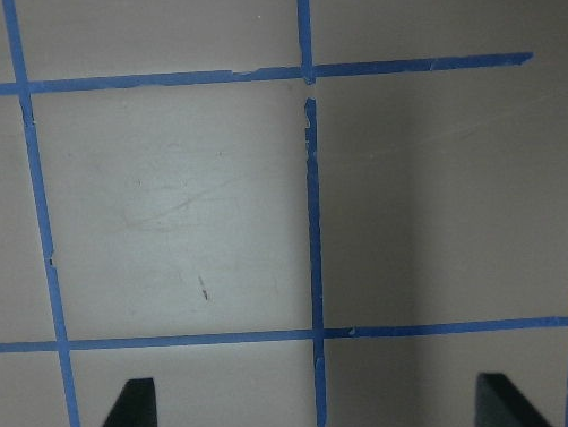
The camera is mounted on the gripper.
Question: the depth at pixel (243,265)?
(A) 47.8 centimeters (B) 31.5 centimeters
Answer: A

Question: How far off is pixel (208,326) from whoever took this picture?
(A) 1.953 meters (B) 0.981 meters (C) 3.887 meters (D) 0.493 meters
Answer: D

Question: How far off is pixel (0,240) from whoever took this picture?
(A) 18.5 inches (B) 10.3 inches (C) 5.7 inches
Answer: A

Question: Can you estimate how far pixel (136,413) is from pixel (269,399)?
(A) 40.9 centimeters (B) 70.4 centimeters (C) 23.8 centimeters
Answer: A

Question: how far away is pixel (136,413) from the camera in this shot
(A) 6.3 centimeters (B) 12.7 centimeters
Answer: B

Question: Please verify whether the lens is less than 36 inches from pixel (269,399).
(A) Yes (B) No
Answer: A

